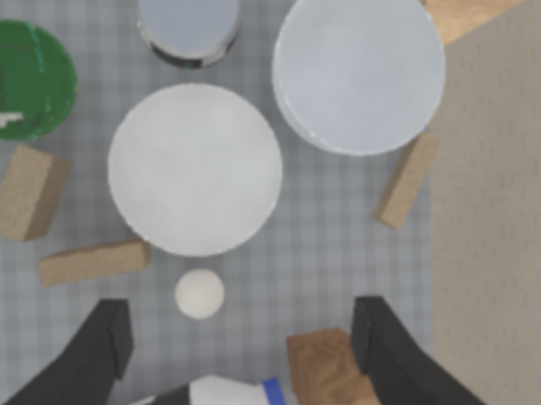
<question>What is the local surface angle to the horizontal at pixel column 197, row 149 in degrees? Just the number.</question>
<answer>0</answer>
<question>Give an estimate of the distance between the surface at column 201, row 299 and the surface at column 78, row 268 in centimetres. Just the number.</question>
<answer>9.3</answer>
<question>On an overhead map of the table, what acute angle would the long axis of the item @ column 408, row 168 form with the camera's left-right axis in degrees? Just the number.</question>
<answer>63</answer>
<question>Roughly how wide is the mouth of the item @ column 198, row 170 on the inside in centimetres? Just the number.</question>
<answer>13.4</answer>
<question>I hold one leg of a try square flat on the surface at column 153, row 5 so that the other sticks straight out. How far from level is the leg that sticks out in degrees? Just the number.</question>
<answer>90</answer>
